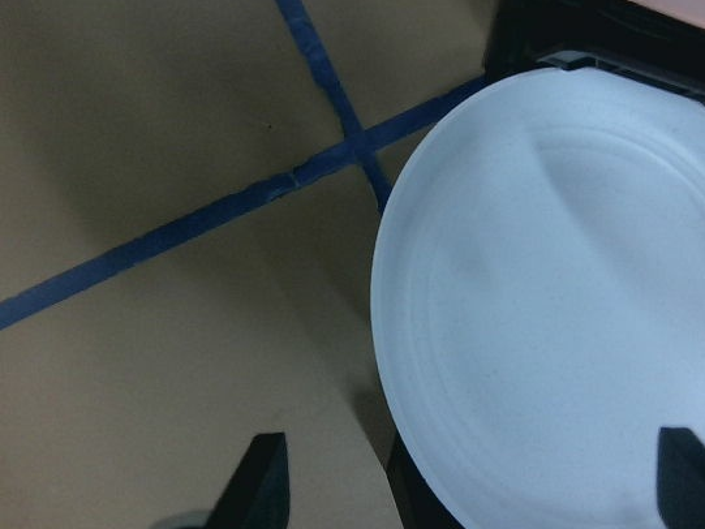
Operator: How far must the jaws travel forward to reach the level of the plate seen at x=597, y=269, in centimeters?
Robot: 10.2 cm
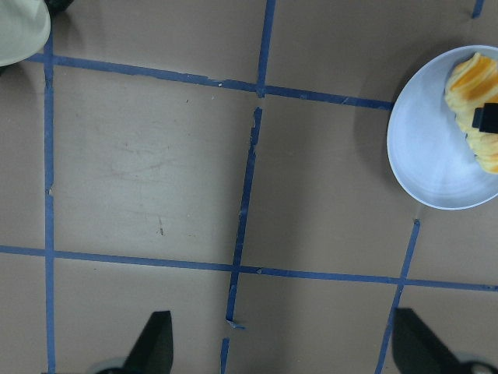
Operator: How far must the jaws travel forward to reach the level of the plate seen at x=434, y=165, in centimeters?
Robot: 31.6 cm
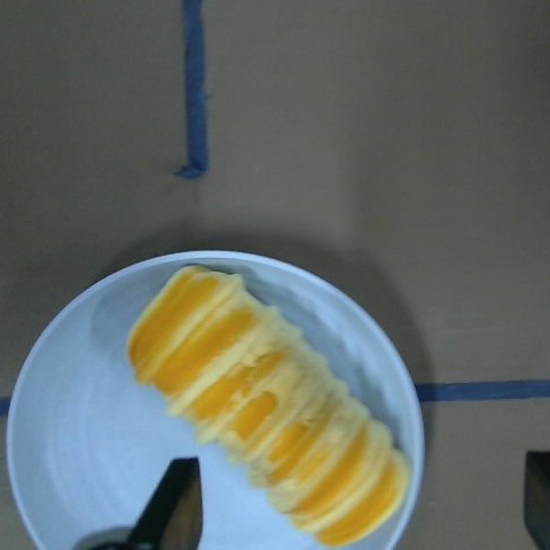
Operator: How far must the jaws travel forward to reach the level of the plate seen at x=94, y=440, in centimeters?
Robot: 11.0 cm
